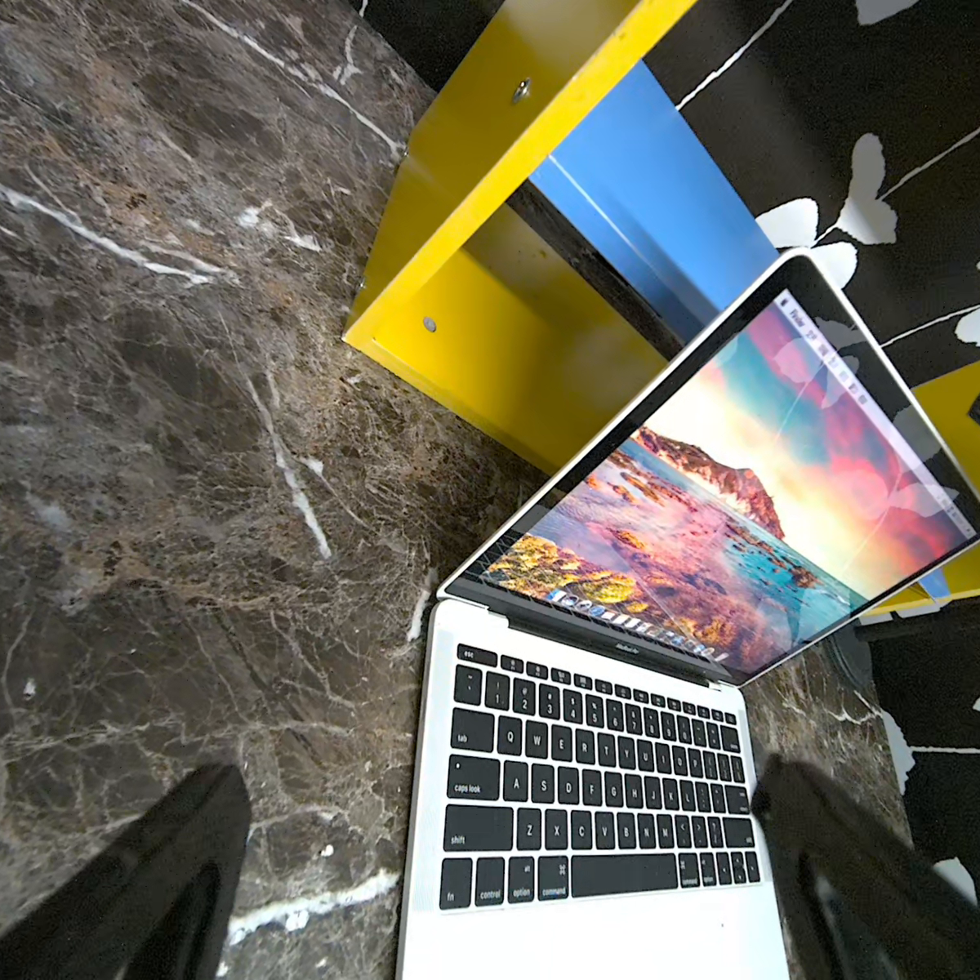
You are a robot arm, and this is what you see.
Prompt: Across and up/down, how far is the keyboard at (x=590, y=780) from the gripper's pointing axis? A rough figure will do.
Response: 0.05 m to the right and 0.19 m down

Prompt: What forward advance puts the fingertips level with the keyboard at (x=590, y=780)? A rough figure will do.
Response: roughly 0.14 m

